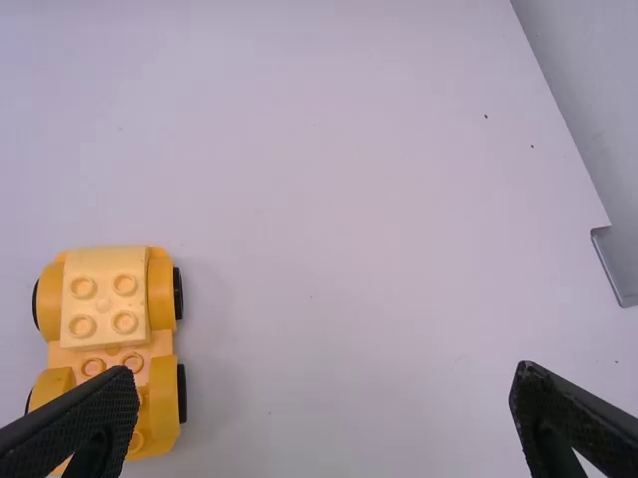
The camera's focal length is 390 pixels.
### How far is the paler yellow block @ (107, 303) from the end of the gripper fingers? Tell me briefly.
Distance is 11 cm.

### Left or right: where is the pale yellow block @ (103, 278) relative to the jaws? Tell me briefly.
Looks like left.

### Is the pale yellow block @ (103, 278) still farther away than 6 cm along the line the tool tip is pointing? Write 1 for yes and 0 for no.
1

